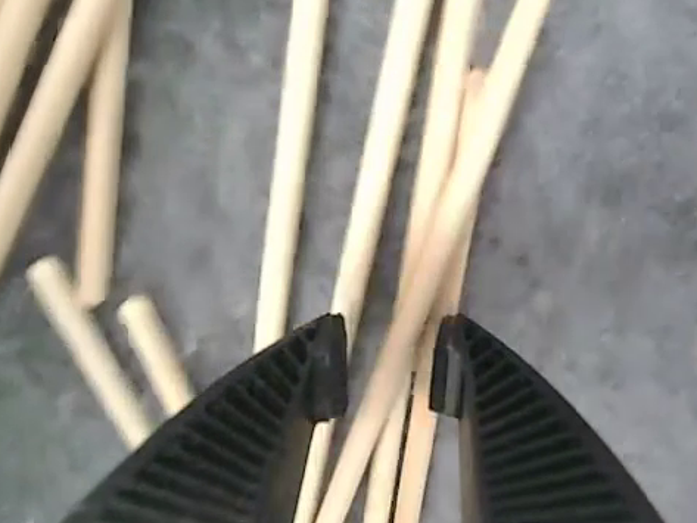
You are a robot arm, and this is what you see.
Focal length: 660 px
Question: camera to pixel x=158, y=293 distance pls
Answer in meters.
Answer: 0.134 m.

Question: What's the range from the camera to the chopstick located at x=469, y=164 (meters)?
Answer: Maybe 0.111 m.

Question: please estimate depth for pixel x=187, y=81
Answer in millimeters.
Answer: Estimated at 116 mm.

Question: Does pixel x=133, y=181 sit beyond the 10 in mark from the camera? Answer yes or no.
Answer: No

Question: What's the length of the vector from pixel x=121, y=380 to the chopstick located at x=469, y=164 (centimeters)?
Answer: Around 8.3 cm.

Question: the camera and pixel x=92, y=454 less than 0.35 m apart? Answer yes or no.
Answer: Yes

